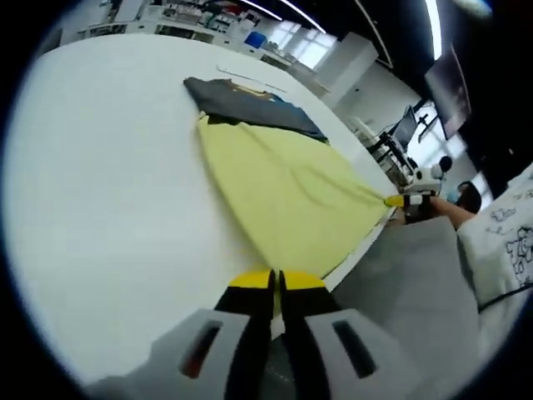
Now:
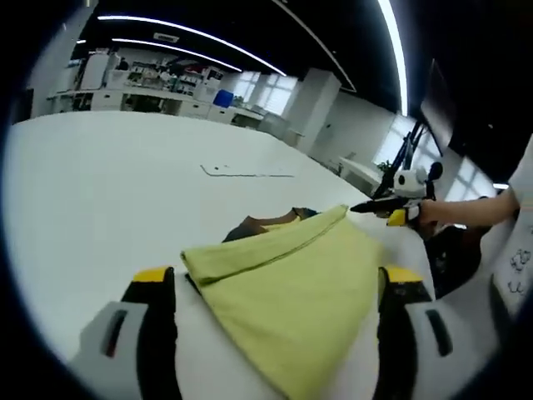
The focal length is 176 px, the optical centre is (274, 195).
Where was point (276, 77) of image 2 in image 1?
[315, 33]
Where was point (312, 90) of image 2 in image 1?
[348, 52]
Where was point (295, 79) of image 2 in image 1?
[334, 38]
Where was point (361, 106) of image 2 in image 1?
[393, 82]
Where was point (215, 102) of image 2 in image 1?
[246, 42]
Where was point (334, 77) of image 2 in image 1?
[372, 47]
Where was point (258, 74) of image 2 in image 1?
[298, 26]
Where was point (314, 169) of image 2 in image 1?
[312, 100]
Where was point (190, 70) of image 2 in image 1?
[228, 11]
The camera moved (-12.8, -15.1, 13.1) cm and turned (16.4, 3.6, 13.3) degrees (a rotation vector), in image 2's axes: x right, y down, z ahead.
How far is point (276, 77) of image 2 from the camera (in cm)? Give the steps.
In image 1: (315, 33)
Lens distortion: too large to triangulate
Depth by eye ≈ 544.2 cm
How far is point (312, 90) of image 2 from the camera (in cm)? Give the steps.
In image 1: (348, 52)
Lens distortion: too large to triangulate
Depth by eye ≈ 400.8 cm
